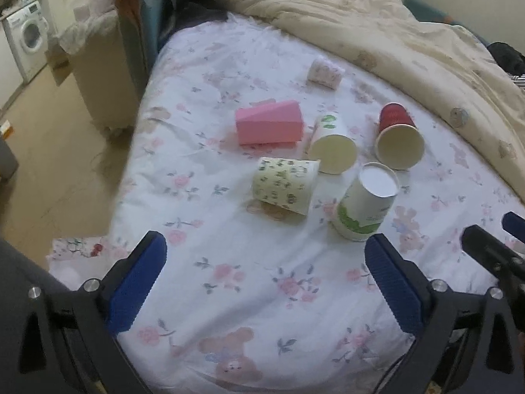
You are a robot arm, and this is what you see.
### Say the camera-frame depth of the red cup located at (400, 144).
Around 0.337 metres

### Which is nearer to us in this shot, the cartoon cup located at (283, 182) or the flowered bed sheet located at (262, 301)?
The flowered bed sheet

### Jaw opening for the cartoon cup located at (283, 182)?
Around 0.069 metres

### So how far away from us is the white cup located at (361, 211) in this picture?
Around 0.246 metres

